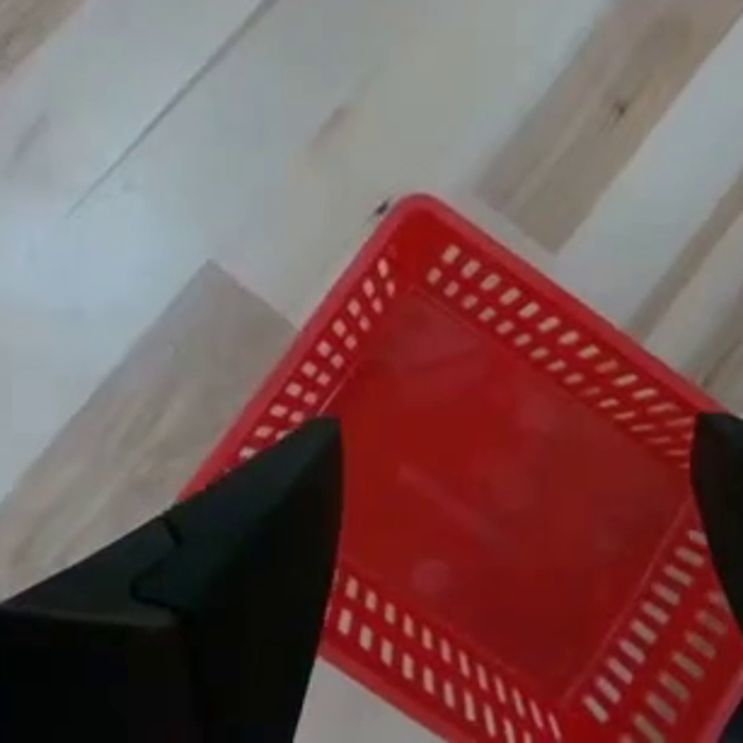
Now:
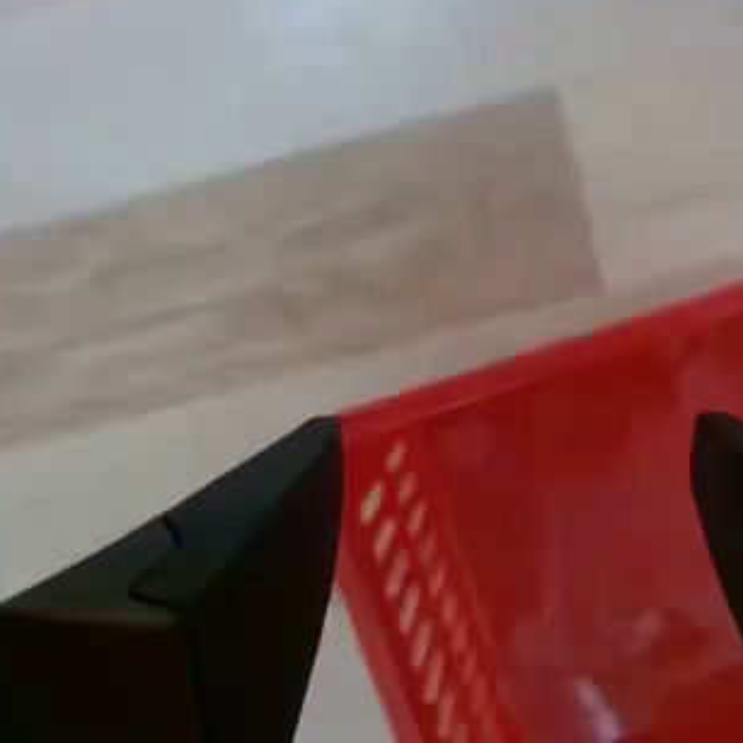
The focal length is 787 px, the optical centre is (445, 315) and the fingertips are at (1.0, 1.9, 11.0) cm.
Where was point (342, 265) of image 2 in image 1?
[159, 441]
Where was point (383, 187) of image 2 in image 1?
[151, 381]
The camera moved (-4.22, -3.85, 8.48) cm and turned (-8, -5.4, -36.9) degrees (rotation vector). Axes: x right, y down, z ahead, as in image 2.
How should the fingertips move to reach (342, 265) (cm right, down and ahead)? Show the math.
Same point in image 1: (159, 441)
Lens distortion: small
With the camera's turn undone = (159, 441) rotated by (8, 5.4, 36.9) degrees = (251, 167)
Parallax in y = 167 - 265 = -98 px
Pixels from centre = 167 - 315 = -148 px
Depth = (focal length * move down - pixels from centre * move ahead) / parallax = (787 * (-3.85) - (-148) * 8.48) / (-98) = (-3029.95 - (-1255.04)) / (-98) = -1774.91 / (-98) = 18.1 cm
Right of the camera = (x - centre x) * depth / focal length = (342 - 445) * 18.1 / 787 = -2.4 cm
Down from the camera = (y - centre y) * depth / focal length = (265 - 315) * 18.1 / 787 = -1.1 cm
From the fingertips = (right, down, depth) - fingertips = (-2.4, -1.1, 18.1) - (1.0, 1.9, 11.0) = (-3.4, -3.0, 7.1) cm
Would the fingertips close on that exact spot? no
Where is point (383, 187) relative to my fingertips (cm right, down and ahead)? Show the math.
Same point in image 1: (151, 381)
Lens distortion: small
With the camera's turn undone = (151, 381) rotated by (8, 5.4, 36.9) degrees = (278, 114)
Parallax in x = 278 - 383 = -105 px
Pixels from centre = 278 - 445 = -167 px
Depth = (focal length * move right - pixels from centre * move ahead) / parallax = (787 * (-4.22) - (-167) * 8.48) / (-105) = (-3321.14 - (-1416.16)) / (-105) = -1904.98 / (-105) = 18.1 cm
Right of the camera = (x - centre x) * depth / focal length = (383 - 445) * 18.1 / 787 = -1.4 cm
Down from the camera = (y - centre y) * depth / focal length = (187 - 315) * 18.1 / 787 = -2.9 cm
From the fingertips = (right, down, depth) - fingertips = (-1.4, -2.9, 18.1) - (1.0, 1.9, 11.0) = (-2.4, -4.8, 7.1) cm
Would the fingertips close on that exact spot? no
